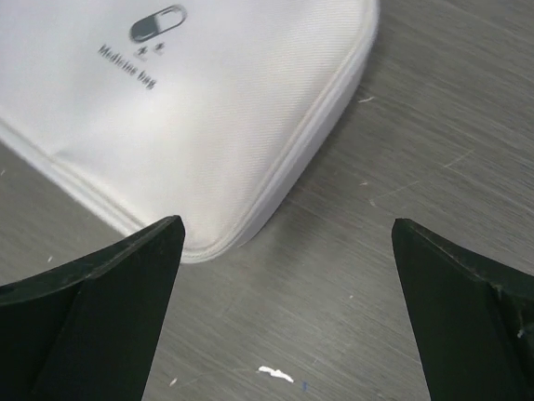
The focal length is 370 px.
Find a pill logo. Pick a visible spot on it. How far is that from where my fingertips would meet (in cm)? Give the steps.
Where the fingertips would meet: at (286, 225), depth ≈ 14.9 cm
Pill logo: at (171, 17), depth ≈ 23.9 cm
Ahead = object depth - fingertip depth = 23.9 - 14.9 = 9.0 cm
Right of the fingertips ≈ -7.7 cm
Down from the fingertips ≈ -12.6 cm
Straight-line distance = sqrt(ahead^2 + right^2 + down^2) = sqrt(9.0^2 + (-7.7)^2 + (-12.6)^2) = 17.3 cm
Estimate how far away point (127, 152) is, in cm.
23.7
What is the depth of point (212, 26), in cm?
23.6
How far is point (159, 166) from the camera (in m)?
0.23
